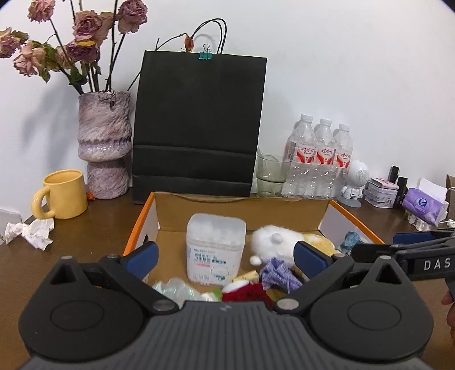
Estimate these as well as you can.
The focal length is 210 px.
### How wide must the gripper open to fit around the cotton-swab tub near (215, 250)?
6.3 cm.

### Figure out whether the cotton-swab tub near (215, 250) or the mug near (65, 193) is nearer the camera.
The cotton-swab tub.

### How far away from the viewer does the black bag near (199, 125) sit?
40.2 cm.

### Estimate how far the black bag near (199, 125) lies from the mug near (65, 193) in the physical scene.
29.9 cm.

